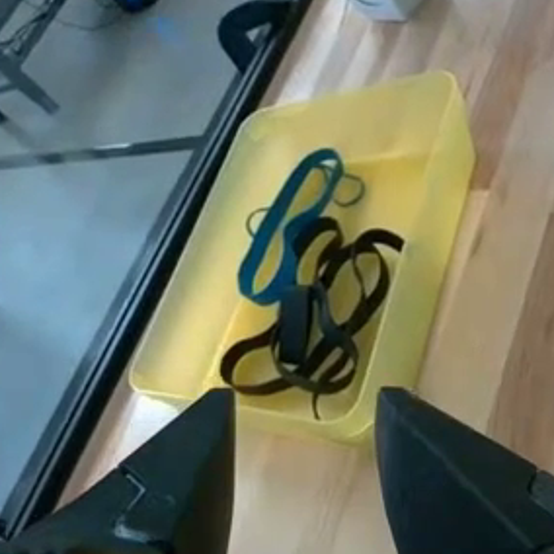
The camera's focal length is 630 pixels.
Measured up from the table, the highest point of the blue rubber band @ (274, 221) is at 0.022 m.
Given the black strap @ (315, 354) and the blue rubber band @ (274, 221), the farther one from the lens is the blue rubber band.
